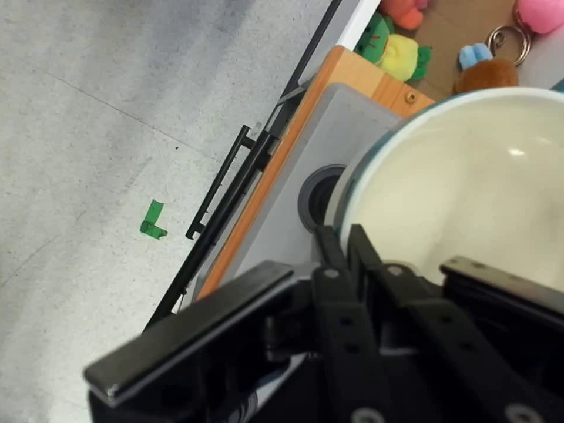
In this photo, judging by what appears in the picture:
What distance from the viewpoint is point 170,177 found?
884 mm

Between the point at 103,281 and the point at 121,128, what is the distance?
12.93 inches

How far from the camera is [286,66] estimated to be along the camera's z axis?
853 mm

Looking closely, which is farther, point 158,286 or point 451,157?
point 158,286

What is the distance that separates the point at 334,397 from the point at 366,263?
63mm

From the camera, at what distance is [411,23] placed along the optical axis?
332 mm

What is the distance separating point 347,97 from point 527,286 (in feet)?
0.577

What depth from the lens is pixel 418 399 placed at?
0.083 metres

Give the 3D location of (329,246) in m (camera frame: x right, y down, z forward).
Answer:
(0.017, 0.012, 0.152)

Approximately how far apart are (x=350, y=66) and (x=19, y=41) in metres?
0.796

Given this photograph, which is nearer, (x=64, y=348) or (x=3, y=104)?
(x=3, y=104)

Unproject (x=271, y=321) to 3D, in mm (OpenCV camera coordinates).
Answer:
(-3, 28, 109)

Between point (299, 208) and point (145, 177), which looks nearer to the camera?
point (299, 208)

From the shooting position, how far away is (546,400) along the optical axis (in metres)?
0.077

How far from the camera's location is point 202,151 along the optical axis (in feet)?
2.878

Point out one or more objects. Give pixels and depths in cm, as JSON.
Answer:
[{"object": "floor", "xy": [77, 147], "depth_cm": 85.9}, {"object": "white pot", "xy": [499, 194], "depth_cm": 20.5}]

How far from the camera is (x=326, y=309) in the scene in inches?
4.18

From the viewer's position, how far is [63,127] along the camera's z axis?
33.45 inches
